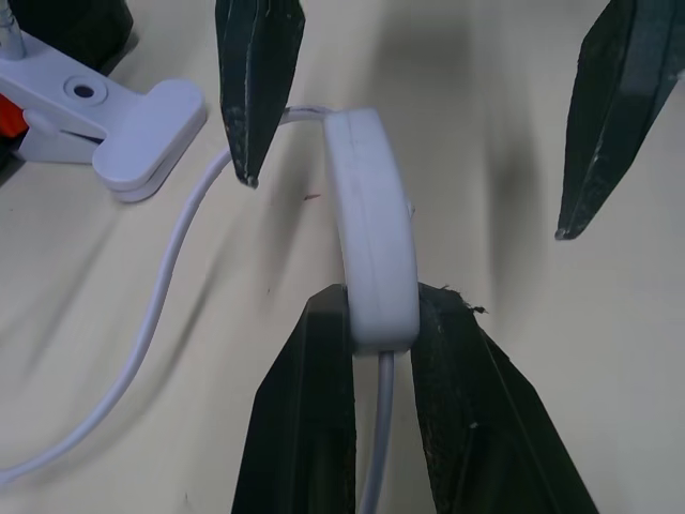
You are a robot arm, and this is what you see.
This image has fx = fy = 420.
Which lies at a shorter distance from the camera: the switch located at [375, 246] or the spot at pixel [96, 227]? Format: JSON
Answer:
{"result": "switch located at [375, 246]"}
